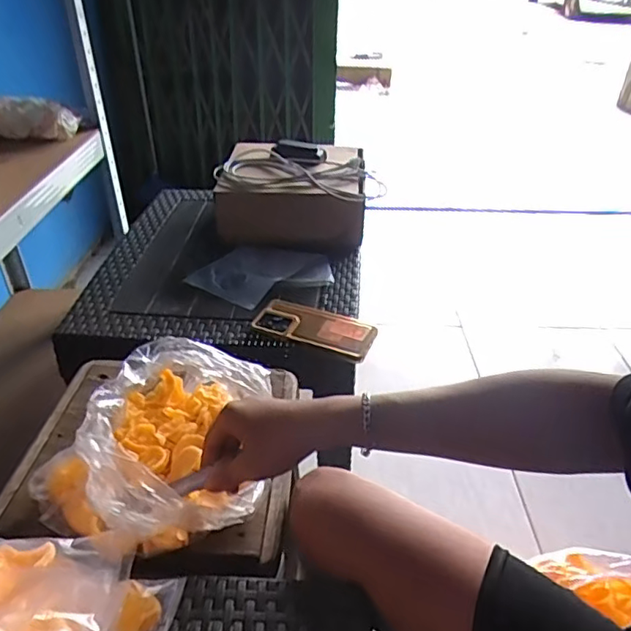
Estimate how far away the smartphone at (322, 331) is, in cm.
80.9
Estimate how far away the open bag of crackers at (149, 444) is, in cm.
56.4
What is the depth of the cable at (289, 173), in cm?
100.9
